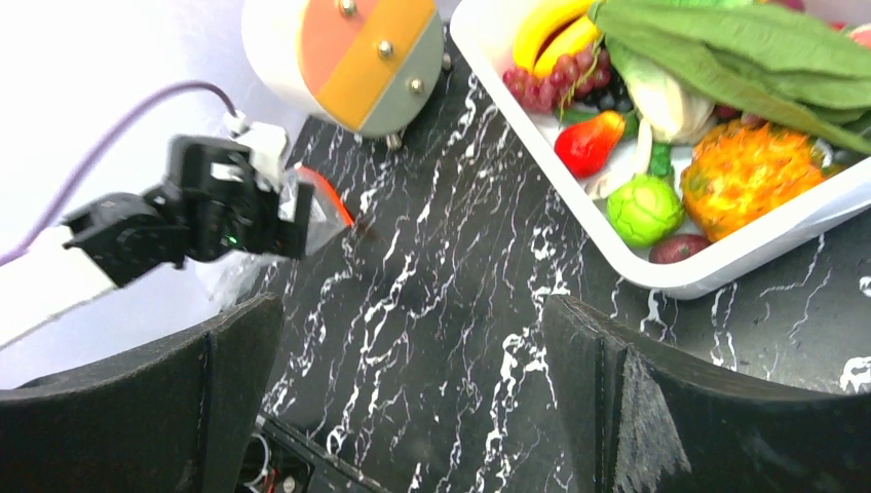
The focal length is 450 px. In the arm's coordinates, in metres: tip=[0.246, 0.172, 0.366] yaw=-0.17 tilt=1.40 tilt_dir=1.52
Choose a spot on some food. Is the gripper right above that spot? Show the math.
Food: pixel (645, 210)
Going straight down, the gripper lands at: (624, 415)
Error right in the picture ~ 0.066 m
Error up in the picture ~ 0.167 m
Picture right, in the arm's axes = (cos(yaw), sin(yaw)) = (cos(-0.17), sin(-0.17)) = (0.986, -0.169)
Picture up, in the arm's axes = (-sin(yaw), cos(yaw)) = (0.169, 0.986)
Move = error right * picture right + error up * picture up = 0.066 * (0.986, -0.169) + 0.167 * (0.169, 0.986) = (0.093, 0.154) m
Target = tip + move = (0.246, 0.172) + (0.093, 0.154) = (0.339, 0.326) m
Distance to move = sqrt(0.093**2 + 0.154**2) = 0.180 m
Lined up (within 0.02 m)? 0.180 >= 0.02, so no
